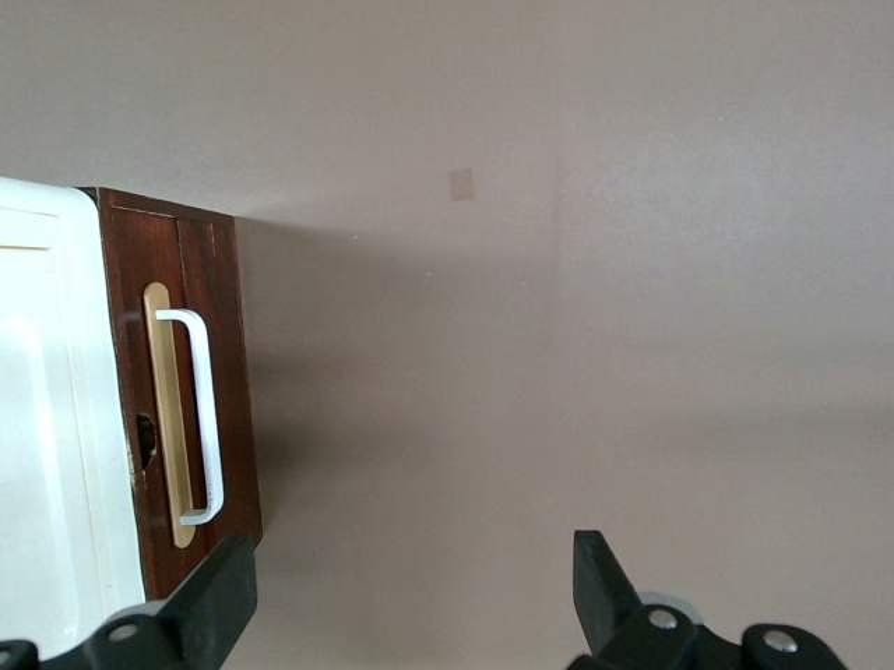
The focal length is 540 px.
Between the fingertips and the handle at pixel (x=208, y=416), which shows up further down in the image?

the fingertips

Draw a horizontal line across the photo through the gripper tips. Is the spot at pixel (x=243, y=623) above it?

no

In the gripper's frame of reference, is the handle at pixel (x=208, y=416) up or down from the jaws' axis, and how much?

down: 1.8 inches

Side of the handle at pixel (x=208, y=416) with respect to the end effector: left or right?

left

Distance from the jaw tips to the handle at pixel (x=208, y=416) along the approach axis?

around 9.9 inches

